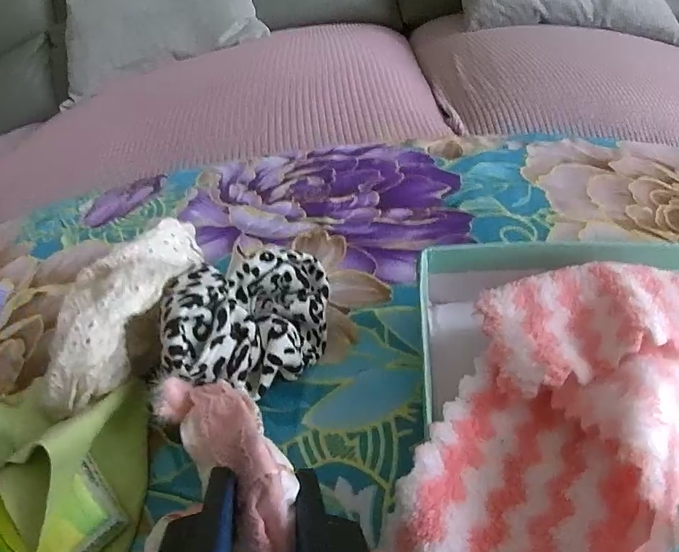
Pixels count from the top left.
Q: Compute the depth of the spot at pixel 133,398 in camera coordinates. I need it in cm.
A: 16.9 centimeters.
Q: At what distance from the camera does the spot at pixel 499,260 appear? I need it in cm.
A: 17.5 centimeters.
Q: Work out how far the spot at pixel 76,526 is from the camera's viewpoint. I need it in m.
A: 0.117 meters.
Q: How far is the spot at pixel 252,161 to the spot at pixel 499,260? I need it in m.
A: 0.229 meters.
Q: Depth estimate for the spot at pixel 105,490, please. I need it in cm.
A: 13.6 centimeters.
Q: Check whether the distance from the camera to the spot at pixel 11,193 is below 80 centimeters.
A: Yes.
